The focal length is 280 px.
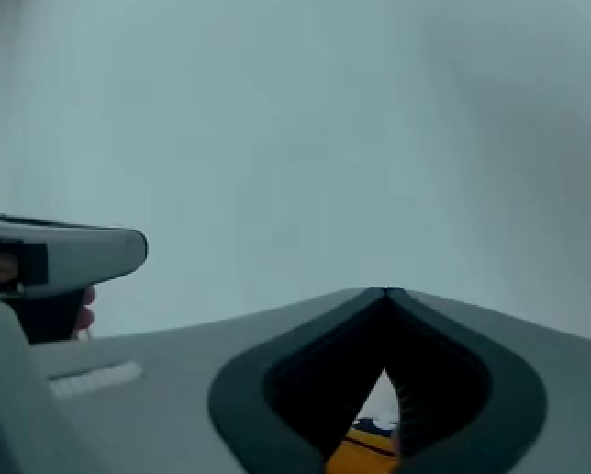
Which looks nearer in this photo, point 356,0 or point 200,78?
point 356,0

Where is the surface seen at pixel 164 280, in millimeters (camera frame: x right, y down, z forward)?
(-288, 101, 640)

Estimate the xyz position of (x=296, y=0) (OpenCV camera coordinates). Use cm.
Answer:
(-2.3, -33.7, 32.1)

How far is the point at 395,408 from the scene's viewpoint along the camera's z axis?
44.8 centimetres

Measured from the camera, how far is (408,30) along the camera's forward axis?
0.856 ft

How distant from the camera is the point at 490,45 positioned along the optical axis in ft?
0.712

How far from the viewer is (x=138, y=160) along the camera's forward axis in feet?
1.911

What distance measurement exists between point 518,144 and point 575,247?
0.524ft

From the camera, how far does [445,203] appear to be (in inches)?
12.16

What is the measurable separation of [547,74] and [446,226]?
0.771 ft

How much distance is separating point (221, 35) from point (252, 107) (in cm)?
14.9

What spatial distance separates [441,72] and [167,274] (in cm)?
63.8

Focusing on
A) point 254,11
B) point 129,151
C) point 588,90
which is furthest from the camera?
point 129,151

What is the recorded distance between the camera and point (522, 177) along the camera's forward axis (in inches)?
9.89

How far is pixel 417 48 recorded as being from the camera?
0.865ft

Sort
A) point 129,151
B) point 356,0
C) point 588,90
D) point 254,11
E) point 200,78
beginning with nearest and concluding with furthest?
point 588,90, point 356,0, point 254,11, point 200,78, point 129,151

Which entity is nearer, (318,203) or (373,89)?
(373,89)

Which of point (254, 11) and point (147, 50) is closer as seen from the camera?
point (254, 11)

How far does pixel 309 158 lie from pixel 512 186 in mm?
275

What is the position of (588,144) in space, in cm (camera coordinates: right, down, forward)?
(33.9, -8.9, 19.5)

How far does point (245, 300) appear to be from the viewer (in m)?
0.526

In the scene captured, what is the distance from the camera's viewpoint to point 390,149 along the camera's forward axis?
323mm

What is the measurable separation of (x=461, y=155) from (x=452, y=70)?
0.108 m
